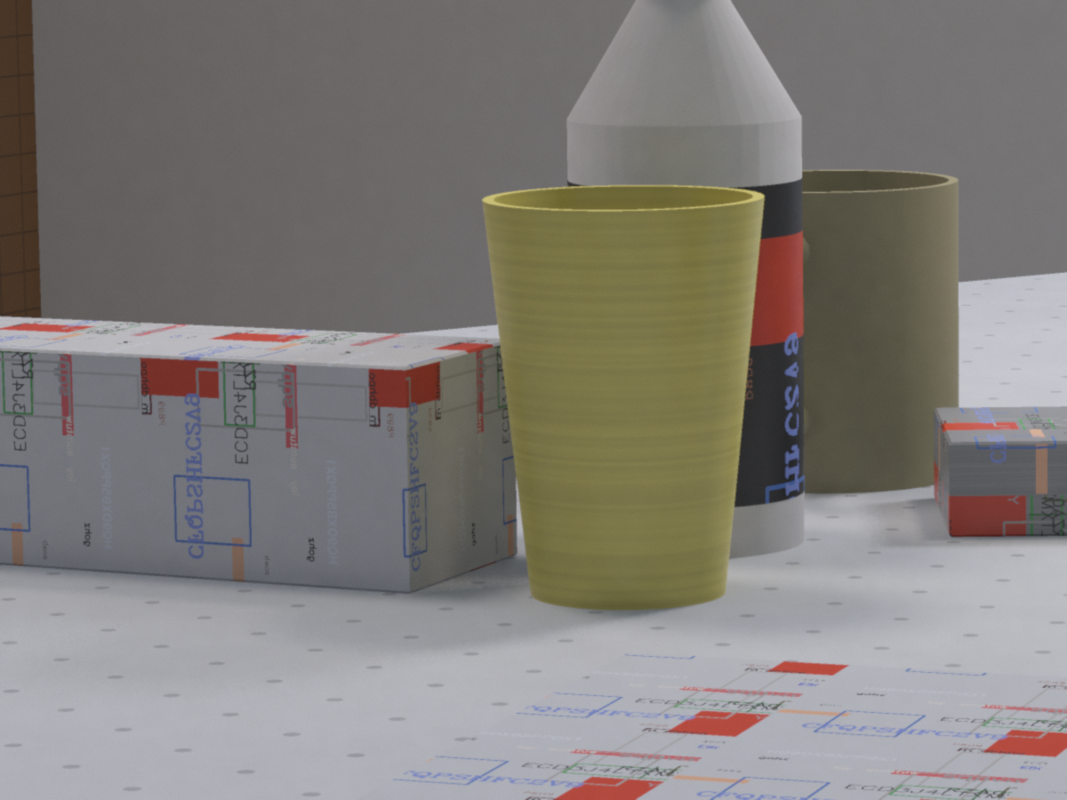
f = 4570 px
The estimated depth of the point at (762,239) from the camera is 1.3 m.
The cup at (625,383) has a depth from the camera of 1.2 m.
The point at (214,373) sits 1.3 m from the camera.
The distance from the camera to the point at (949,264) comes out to 1.5 m.
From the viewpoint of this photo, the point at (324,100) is 5.5 m away.
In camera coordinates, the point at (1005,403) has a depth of 1.7 m.
